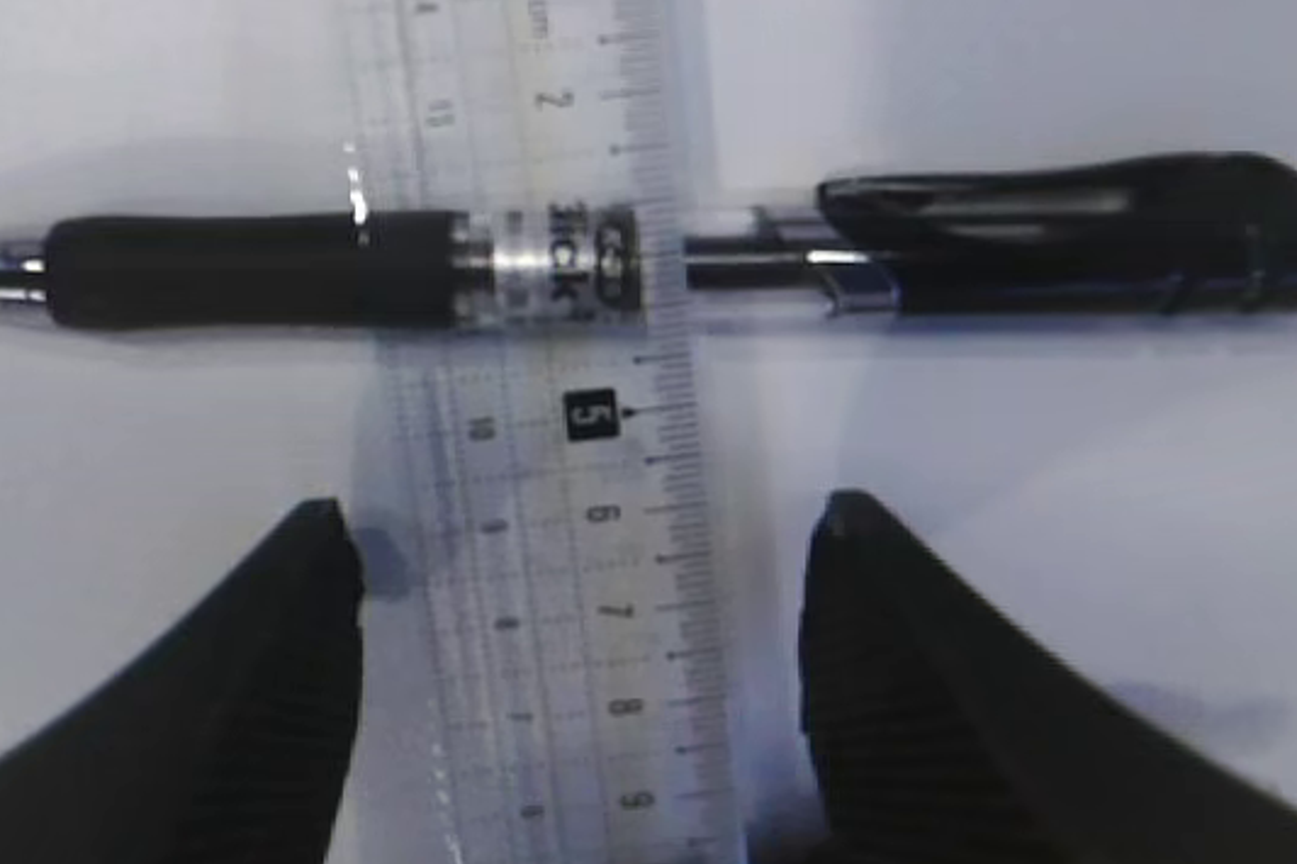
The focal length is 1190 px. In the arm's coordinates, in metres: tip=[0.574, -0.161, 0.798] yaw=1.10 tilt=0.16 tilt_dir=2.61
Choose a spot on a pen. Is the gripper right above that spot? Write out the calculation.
Pen: pixel (607, 259)
Spot straight below the gripper: (573, 529)
Offset right in the image: about 0.002 m
Offset up in the image: about 0.029 m
Image right, in the arm's axes = (cos(yaw), sin(yaw)) = (cos(1.10), sin(1.10)) = (0.454, 0.891)
Image up, in the arm's axes = (-sin(yaw), cos(yaw)) = (-0.891, 0.454)
Move = offset right * image right + offset up * image up = 0.002 * (0.454, 0.891) + 0.029 * (-0.891, 0.454) = (-0.025, 0.015) m
Target = tip + move = (0.574, -0.161) + (-0.025, 0.015) = (0.549, -0.146) m
Length of the move = sqrt((-0.025)^2 + 0.015^2) = 0.029 m
Lined up (within 0.02 m)? 0.029 >= 0.02, so no
